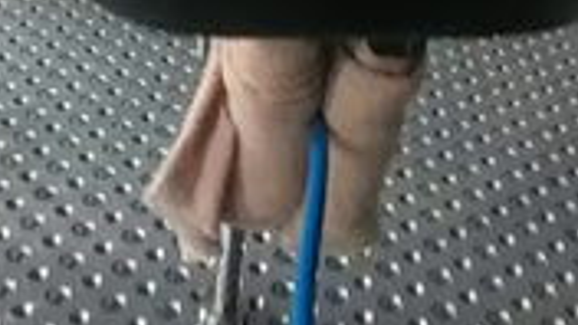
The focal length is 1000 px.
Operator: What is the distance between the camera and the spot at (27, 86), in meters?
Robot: Approx. 0.473 metres
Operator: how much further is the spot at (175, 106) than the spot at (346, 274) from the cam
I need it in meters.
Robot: Approx. 0.092 metres
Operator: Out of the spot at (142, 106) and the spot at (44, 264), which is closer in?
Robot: The spot at (44, 264)
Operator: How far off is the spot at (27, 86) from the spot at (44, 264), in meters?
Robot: Approx. 0.133 metres
